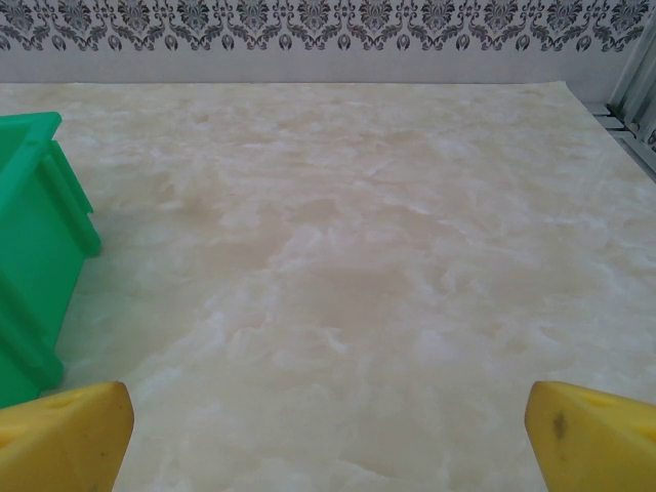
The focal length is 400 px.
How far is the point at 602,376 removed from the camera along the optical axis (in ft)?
0.626

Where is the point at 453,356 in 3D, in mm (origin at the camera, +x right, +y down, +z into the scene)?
(62, 53, 200)

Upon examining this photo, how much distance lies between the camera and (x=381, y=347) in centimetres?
20.4

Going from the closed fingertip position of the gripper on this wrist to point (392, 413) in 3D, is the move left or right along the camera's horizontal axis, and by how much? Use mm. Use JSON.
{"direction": "right", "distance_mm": 28}

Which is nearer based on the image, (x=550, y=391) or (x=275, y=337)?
(x=550, y=391)

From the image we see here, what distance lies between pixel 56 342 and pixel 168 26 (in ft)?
1.108

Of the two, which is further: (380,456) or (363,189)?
(363,189)

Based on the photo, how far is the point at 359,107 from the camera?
0.394 metres

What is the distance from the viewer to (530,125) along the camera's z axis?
1.200 feet

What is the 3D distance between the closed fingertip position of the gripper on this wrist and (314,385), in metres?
0.101

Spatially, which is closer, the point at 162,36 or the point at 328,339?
the point at 328,339

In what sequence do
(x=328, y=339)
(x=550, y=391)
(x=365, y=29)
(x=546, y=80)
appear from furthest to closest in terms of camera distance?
(x=546, y=80) > (x=365, y=29) > (x=328, y=339) > (x=550, y=391)

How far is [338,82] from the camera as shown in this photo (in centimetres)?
43.7

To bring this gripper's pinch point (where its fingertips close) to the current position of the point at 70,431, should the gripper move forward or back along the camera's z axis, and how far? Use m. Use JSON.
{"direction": "back", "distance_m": 0.021}

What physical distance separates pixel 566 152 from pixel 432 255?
7.05 inches

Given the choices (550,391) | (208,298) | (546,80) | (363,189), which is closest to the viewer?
(550,391)

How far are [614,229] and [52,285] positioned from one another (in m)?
0.338

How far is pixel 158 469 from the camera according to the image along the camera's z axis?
164mm

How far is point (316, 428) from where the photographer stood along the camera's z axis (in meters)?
0.176

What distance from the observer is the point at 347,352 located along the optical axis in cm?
20.3

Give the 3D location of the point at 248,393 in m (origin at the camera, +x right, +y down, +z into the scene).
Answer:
(-0.037, 0.067, 0.188)

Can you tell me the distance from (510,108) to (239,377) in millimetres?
358

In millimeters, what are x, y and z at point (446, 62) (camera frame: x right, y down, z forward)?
(123, -197, 418)

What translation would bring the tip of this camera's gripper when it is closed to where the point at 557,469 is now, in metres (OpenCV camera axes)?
(0.047, 0.010, -0.010)

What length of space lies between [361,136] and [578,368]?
0.793ft

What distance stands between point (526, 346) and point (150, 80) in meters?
0.448

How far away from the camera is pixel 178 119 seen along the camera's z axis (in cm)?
38.2
